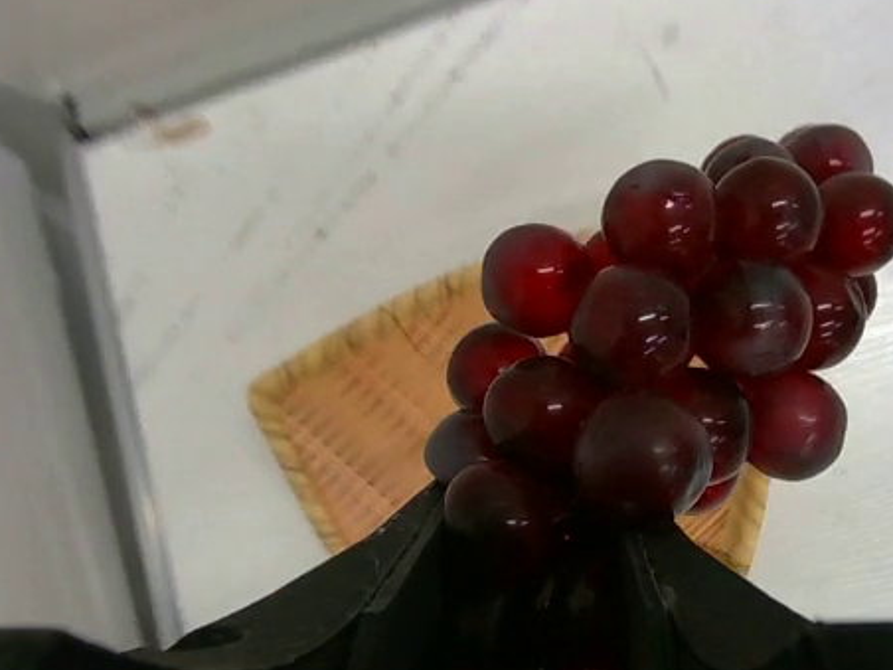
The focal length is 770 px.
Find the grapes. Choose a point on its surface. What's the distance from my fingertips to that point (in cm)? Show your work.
Where the fingertips would meet: pixel (539, 496), depth ≈ 14.9 cm
Grapes: pixel (668, 348), depth ≈ 13.0 cm
Forward = object depth - fingertip depth = 13.0 - 14.9 = -1.9 cm
Right of the fingertips ≈ 2.2 cm
Down from the fingertips ≈ -2.7 cm
Straight-line distance = √(forward² + right² + down²) = √((-1.9)² + 2.2² + (-2.7)²) = 4.0 cm
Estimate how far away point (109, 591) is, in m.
0.391
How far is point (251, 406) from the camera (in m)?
0.328
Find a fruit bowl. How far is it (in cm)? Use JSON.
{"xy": [344, 421], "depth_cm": 33.7}
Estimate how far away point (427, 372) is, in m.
0.336
